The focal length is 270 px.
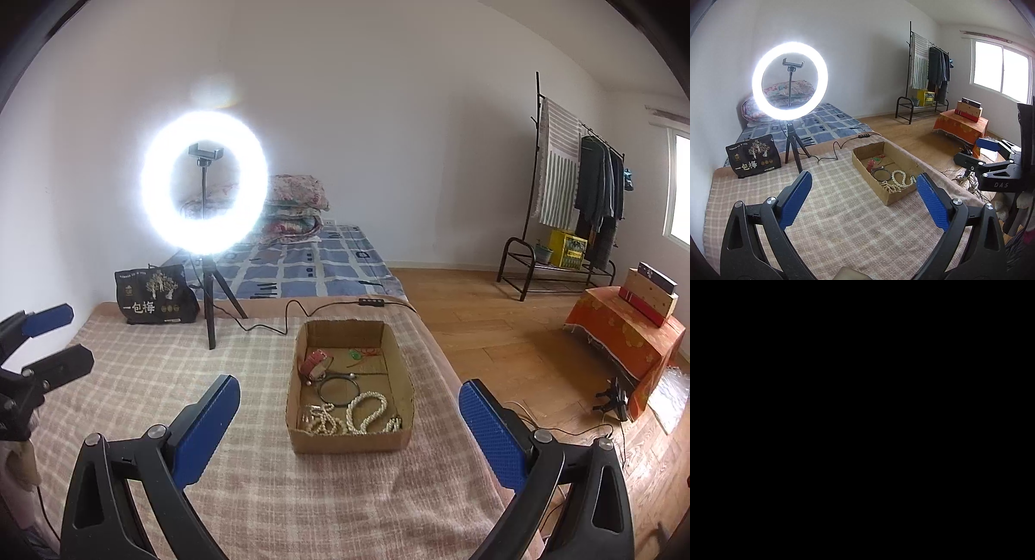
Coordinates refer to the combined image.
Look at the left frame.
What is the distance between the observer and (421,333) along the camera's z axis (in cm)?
61.8

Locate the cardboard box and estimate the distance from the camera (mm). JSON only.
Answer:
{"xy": [301, 438], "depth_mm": 301}

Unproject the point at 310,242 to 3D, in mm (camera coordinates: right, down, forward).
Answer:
(-184, -283, 1291)

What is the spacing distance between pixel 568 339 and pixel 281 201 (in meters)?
1.720

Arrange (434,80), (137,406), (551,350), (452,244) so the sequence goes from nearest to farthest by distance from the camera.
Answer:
(137,406) < (551,350) < (434,80) < (452,244)

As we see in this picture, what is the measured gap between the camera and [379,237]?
181.9 centimetres

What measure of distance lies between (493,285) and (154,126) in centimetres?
226.1

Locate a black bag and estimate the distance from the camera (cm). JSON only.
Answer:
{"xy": [155, 297], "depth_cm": 54.4}

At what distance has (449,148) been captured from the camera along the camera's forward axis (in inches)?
60.69

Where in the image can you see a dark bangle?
[338, 389]

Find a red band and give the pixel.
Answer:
[312,364]

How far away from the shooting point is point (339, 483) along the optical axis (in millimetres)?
285

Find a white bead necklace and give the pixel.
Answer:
(367, 408)

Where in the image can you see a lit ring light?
[202, 180]

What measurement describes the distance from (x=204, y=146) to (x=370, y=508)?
2.036 ft

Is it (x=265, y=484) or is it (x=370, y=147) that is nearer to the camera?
(x=265, y=484)

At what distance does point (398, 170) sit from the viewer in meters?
1.599

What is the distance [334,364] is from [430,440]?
0.227m

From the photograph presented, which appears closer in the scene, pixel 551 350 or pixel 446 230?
pixel 551 350

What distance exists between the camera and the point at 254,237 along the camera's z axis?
1.224 meters

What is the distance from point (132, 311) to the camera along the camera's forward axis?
534 millimetres

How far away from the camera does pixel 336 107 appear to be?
1355 millimetres

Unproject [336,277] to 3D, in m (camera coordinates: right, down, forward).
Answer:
(-0.037, -0.075, 0.921)
